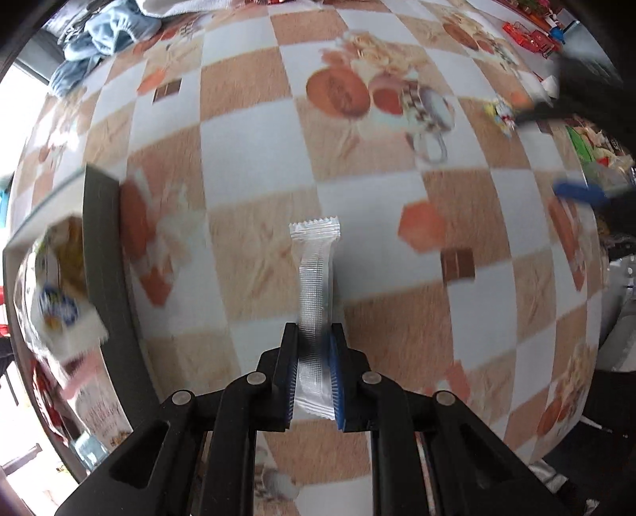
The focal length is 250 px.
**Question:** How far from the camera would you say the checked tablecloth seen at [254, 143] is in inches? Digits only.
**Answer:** 5.1

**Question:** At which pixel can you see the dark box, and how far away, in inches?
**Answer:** [105, 246], 4.1 in

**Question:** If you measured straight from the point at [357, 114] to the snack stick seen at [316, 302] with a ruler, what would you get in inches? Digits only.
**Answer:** 4.6

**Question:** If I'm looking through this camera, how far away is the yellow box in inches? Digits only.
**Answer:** Yellow box not visible.

